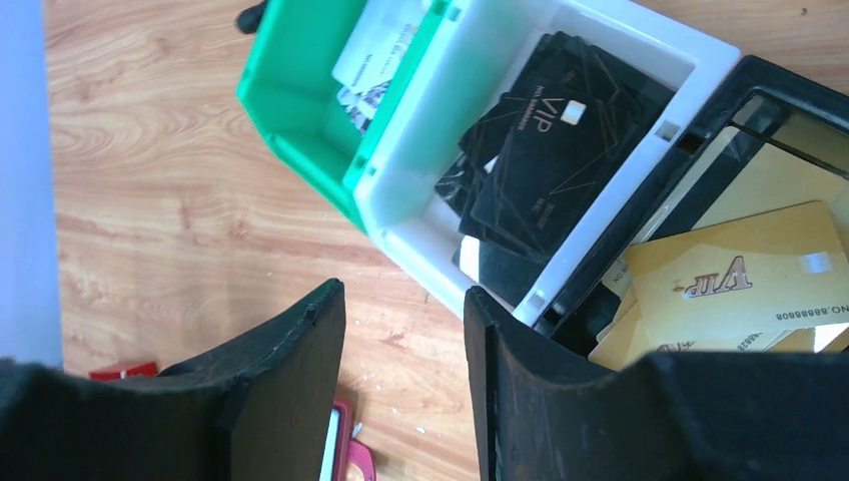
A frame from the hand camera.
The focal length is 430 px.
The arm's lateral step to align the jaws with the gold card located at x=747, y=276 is 0.162 metres to the right.
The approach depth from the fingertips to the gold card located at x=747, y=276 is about 0.035 metres.
